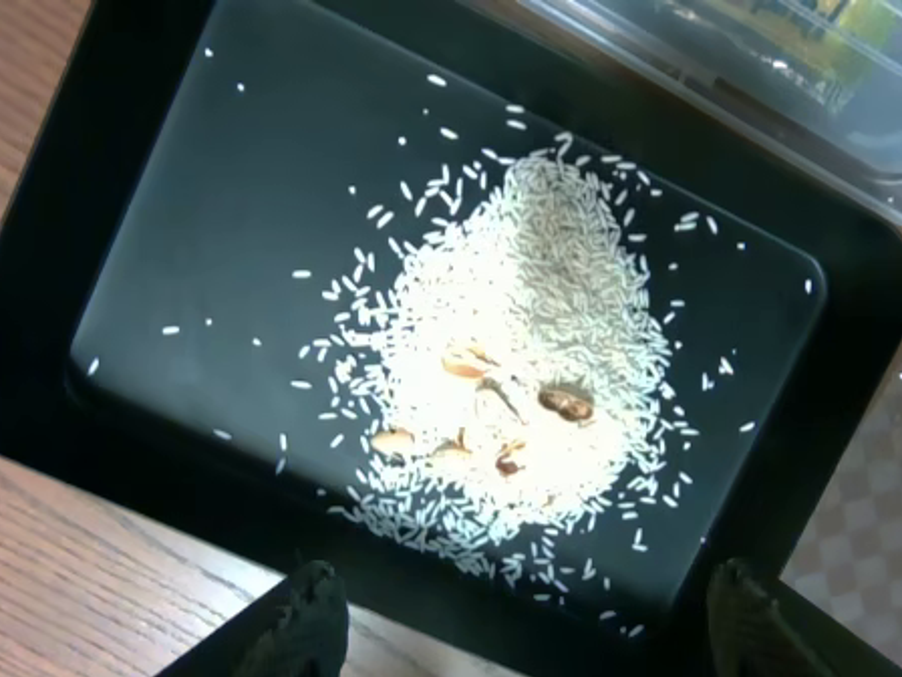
fingertip plane to the black tray @ x=135, y=303 = 15.2 cm
the black tray @ x=135, y=303 lateral displacement = 14.1 cm to the left
